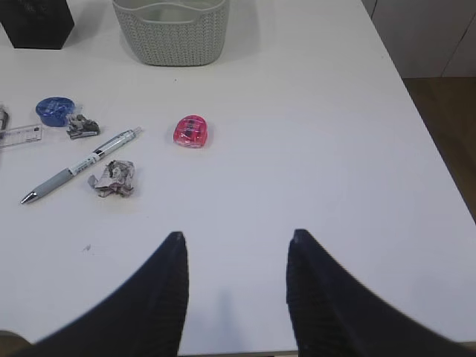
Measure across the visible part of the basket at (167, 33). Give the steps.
True size ≈ 13.4 cm
Edge pixels: (123, 33), (224, 33)
Size in the image = 224 − 123 = 101 px
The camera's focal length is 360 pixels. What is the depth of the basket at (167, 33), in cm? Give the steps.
Distance = focal length × true size / size in the image = 360 × 13.4 / 101 = 47.8 cm
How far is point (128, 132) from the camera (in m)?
0.44
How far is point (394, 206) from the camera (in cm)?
38.6
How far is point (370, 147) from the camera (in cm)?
43.7
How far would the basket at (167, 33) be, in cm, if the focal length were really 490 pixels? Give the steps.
Distance = focal length × true size / size in the image = 490 × 13.4 / 101 = 65.0 cm
